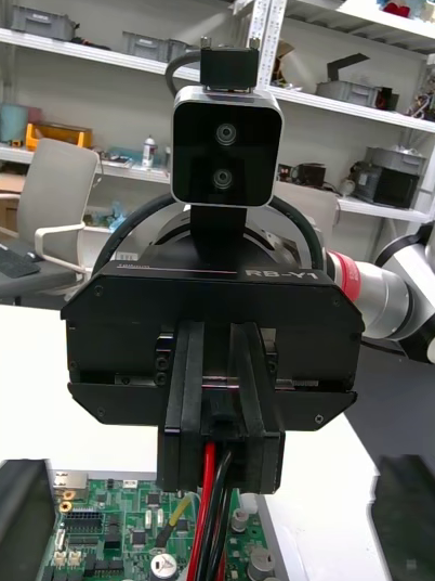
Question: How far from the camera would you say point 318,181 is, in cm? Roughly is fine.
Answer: 285 cm

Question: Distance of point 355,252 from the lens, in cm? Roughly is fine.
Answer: 312 cm

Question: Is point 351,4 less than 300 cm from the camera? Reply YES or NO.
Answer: YES

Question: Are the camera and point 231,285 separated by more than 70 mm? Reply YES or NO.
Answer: YES

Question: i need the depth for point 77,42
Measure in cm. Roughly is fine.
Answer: 206 cm

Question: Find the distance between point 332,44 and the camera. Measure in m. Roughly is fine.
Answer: 2.55 m

